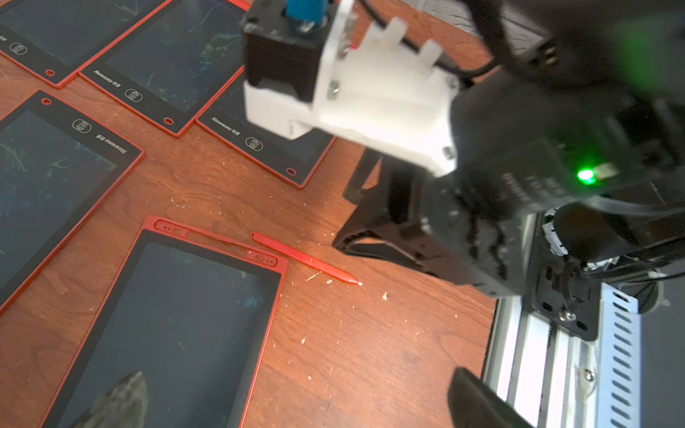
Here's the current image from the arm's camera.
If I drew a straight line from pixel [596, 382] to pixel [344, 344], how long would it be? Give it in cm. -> roughly 23.6 centimeters
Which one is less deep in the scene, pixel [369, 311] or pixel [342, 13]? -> pixel [342, 13]
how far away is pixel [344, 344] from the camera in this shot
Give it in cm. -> roughly 27.9 centimeters
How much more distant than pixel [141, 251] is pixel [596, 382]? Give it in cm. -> roughly 6.2 centimeters
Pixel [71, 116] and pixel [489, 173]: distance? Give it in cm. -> roughly 38.2 centimeters
